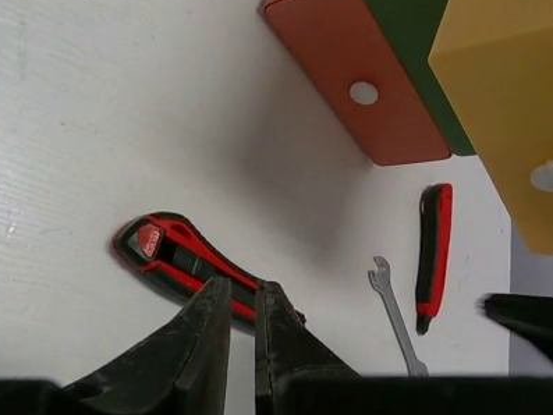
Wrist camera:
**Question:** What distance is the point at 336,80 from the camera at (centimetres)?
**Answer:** About 42.5 centimetres

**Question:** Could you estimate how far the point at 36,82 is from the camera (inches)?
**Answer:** About 10.3 inches

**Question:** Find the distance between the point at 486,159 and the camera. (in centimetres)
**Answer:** About 29.9 centimetres

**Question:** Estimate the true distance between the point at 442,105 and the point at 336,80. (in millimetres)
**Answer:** About 81 millimetres

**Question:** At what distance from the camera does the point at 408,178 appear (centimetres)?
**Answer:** About 55.8 centimetres

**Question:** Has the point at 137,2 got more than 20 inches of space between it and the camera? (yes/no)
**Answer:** No

